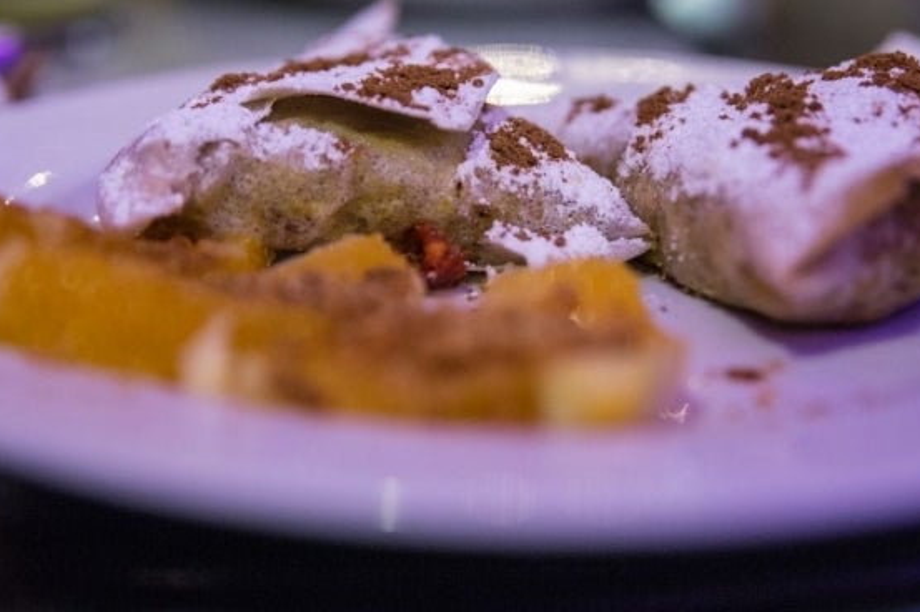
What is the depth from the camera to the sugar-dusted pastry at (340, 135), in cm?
30.1
